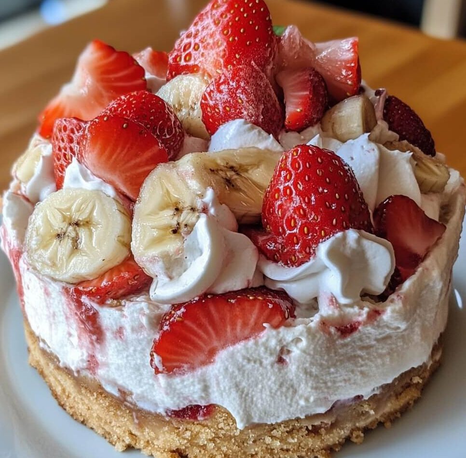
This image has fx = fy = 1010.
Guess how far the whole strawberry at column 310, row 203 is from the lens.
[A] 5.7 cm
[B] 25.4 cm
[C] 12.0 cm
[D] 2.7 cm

[B] 25.4 cm

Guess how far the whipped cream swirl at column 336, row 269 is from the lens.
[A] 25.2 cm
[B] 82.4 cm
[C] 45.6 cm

[A] 25.2 cm

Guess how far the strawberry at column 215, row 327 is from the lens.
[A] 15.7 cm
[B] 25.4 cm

[B] 25.4 cm

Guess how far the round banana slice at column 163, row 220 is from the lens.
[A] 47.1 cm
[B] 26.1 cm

[B] 26.1 cm

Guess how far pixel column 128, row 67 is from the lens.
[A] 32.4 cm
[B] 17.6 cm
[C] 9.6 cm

[A] 32.4 cm

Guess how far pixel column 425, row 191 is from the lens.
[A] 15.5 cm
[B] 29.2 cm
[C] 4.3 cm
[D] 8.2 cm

[B] 29.2 cm

